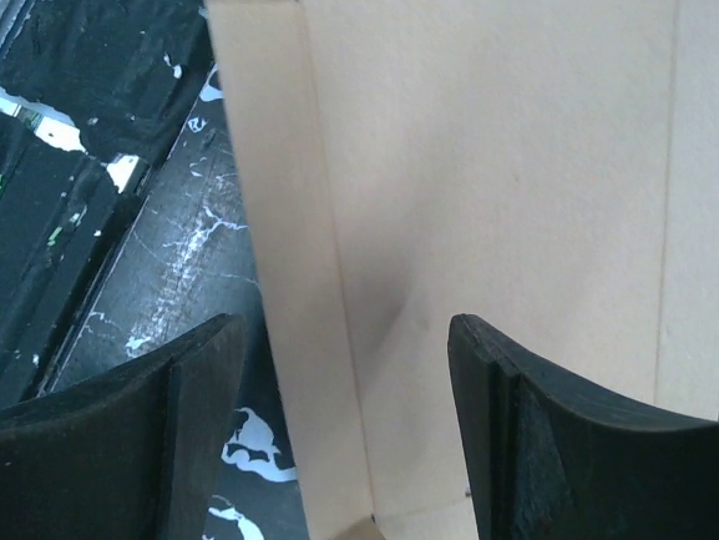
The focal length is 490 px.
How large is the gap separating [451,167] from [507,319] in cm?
6.2

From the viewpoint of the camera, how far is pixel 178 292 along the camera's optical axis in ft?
0.643

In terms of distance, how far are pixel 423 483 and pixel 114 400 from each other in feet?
0.495

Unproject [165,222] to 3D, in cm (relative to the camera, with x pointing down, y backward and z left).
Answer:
(-1.9, -19.6, 7.7)

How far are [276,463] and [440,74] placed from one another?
0.530 feet

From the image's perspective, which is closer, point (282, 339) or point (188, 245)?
point (282, 339)

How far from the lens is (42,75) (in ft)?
0.624

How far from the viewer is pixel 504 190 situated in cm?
17.6

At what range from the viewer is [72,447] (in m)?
0.067

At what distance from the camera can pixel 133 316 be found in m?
0.194

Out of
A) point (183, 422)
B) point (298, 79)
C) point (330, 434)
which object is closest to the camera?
point (183, 422)

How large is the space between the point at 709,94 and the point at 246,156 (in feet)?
0.558

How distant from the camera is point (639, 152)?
18.0 centimetres

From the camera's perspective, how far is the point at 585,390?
8.2 cm

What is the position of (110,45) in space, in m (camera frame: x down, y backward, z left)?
(-0.089, -0.193, 0.099)

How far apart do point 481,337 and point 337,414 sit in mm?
85

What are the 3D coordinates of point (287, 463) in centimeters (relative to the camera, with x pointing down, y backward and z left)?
(7.9, -20.1, 3.0)

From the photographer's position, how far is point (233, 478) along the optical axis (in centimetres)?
19.9

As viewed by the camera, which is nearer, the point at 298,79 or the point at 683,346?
the point at 298,79

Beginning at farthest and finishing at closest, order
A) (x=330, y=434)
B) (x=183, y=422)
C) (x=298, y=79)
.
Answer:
(x=330, y=434) > (x=298, y=79) > (x=183, y=422)

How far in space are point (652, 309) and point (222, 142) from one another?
0.612ft

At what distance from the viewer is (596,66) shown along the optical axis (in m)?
0.170
